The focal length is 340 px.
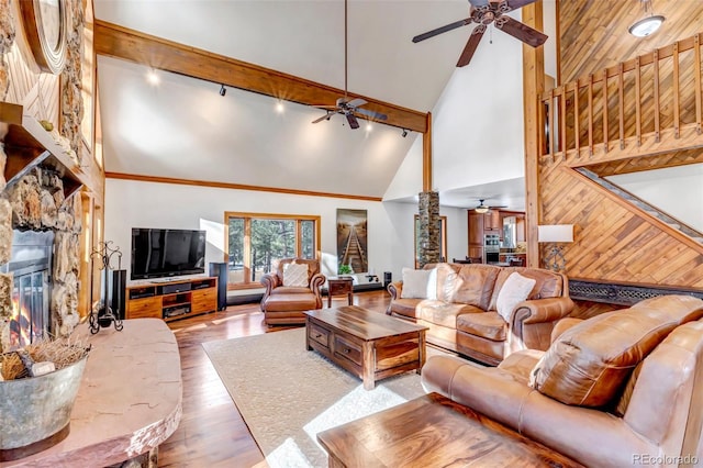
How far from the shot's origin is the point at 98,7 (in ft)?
13.1

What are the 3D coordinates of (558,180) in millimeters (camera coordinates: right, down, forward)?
(2961, -762, 4859)

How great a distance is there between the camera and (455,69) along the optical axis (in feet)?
21.3

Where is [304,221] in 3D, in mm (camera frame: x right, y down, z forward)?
(-1069, -289, 7781)

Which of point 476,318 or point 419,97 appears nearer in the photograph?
point 476,318

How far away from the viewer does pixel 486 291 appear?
411 centimetres

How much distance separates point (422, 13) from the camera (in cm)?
527

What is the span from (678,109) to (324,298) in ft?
20.5

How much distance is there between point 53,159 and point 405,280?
12.7ft

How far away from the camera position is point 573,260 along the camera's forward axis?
470cm

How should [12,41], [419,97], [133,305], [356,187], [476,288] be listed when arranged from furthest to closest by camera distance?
1. [356,187]
2. [419,97]
3. [133,305]
4. [476,288]
5. [12,41]

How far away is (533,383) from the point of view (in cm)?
151

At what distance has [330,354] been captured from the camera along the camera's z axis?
3.48 m

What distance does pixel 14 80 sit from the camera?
1.65 m

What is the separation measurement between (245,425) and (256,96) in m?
4.75

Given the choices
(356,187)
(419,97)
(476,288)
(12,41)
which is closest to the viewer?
(12,41)

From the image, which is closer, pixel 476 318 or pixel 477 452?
pixel 477 452

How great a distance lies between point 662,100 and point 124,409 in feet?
21.9

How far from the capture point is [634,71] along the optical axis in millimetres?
4613

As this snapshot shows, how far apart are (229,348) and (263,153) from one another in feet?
12.2

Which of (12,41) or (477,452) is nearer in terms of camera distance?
(477,452)

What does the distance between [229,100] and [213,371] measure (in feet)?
13.3

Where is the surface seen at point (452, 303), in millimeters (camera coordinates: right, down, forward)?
(1260, 874, 4258)
